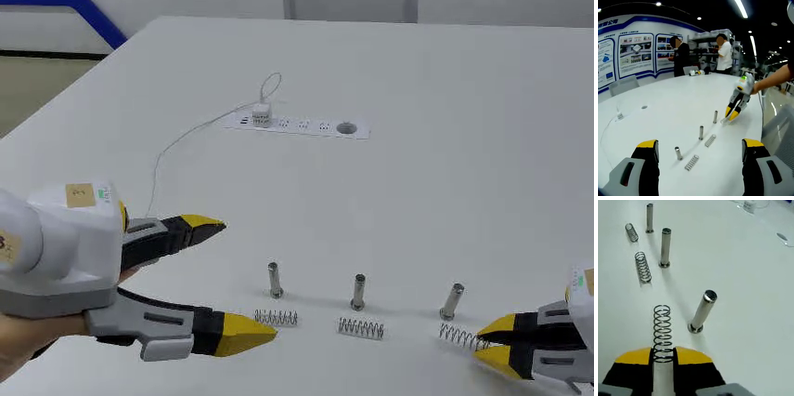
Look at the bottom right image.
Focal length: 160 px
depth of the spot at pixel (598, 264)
around 19.5 centimetres
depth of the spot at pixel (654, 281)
around 19.9 centimetres
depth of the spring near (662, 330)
around 16.0 centimetres
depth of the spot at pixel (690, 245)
around 26.7 centimetres
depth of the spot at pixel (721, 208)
around 44.1 centimetres
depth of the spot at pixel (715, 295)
around 12.9 centimetres
